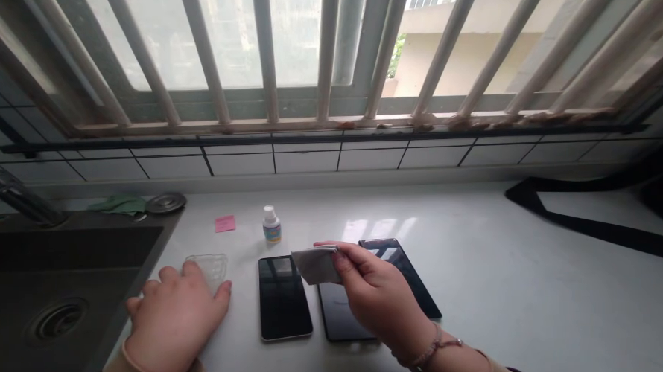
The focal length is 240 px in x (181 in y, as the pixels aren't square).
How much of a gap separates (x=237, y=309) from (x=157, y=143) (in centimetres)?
43.1

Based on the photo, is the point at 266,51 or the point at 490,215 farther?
the point at 490,215

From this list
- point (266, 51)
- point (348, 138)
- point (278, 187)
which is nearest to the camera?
point (266, 51)

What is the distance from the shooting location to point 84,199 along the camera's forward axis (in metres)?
0.473

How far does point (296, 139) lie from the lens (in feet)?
1.633

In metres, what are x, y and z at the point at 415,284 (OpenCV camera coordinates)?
(0.123, 0.198, 0.401)

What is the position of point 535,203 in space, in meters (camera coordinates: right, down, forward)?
(0.437, 0.049, 0.611)

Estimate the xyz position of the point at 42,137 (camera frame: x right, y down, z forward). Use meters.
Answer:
(-0.562, -0.125, 0.372)

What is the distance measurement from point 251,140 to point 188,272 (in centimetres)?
33.6

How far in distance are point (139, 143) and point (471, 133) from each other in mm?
708

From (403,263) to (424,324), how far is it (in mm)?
175

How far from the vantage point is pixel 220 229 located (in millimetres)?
458

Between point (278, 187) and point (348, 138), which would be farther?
point (278, 187)

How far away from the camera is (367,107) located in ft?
1.623

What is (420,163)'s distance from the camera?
62.0 cm

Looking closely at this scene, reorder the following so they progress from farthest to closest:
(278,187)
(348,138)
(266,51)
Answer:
(278,187)
(348,138)
(266,51)

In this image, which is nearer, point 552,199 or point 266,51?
point 266,51

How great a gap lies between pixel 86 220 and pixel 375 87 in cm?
70.9

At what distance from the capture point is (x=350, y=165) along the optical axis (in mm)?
583

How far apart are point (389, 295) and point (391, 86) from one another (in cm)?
292.6

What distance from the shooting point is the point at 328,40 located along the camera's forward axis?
0.372 m

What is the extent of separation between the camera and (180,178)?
524 mm

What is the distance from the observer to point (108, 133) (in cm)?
39.9
